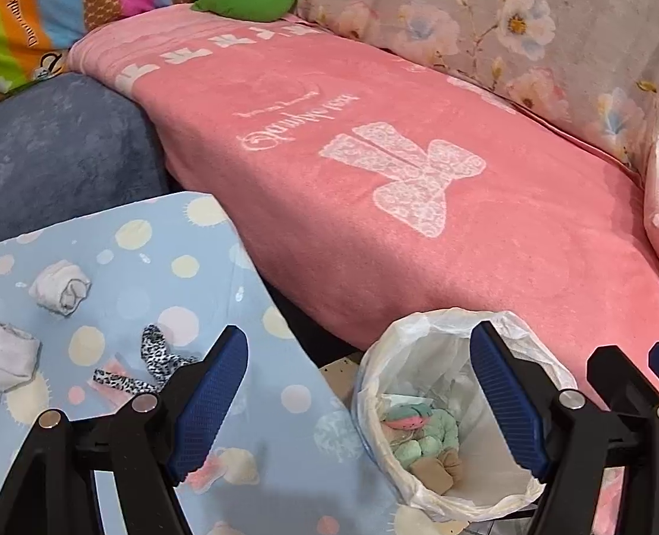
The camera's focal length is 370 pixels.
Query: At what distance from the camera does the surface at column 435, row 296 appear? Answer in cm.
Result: Close to 43.6 cm.
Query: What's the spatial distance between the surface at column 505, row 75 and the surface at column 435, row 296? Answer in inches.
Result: ~28.3 in
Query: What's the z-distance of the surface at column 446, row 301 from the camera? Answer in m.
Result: Approximately 0.431 m.
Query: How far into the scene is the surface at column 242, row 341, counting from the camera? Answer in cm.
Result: Roughly 12.0 cm from the viewpoint.
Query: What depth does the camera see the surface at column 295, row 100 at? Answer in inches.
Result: About 24.6 in from the camera.
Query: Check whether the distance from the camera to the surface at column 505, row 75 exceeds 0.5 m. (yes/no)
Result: Yes.
